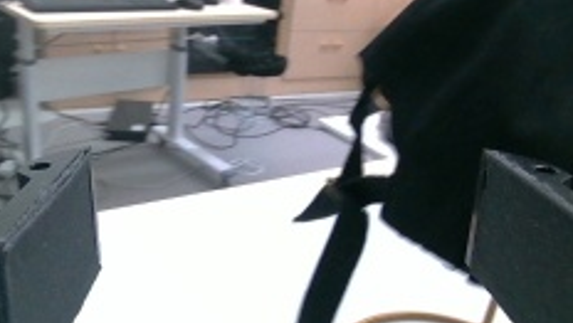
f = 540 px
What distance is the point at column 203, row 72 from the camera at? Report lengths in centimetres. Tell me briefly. Close to 274 centimeters.
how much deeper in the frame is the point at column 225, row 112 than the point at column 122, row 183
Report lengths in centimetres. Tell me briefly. The gap is 88 centimeters.
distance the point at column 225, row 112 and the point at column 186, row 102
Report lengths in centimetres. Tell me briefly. It comes to 23 centimeters.
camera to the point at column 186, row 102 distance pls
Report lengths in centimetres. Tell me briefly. I'd estimate 274 centimeters.
